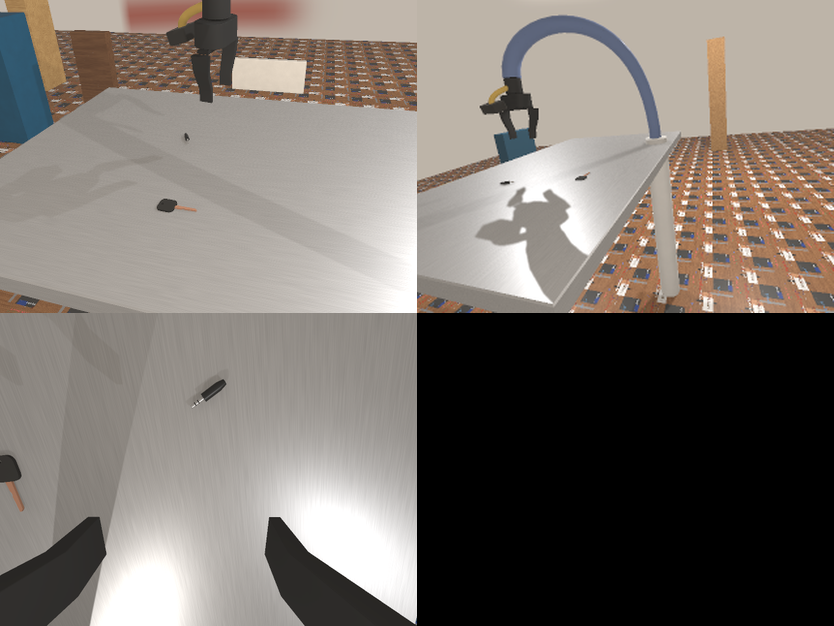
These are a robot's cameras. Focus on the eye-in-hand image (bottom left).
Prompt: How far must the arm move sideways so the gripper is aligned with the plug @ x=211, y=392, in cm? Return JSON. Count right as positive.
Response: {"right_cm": 1.4}

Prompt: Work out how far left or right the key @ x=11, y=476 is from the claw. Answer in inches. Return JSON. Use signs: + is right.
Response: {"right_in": -7.3}

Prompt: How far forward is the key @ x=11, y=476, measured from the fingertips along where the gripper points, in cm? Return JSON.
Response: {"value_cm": 10.6}

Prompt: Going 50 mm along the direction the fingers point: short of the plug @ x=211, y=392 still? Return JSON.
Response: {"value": true}

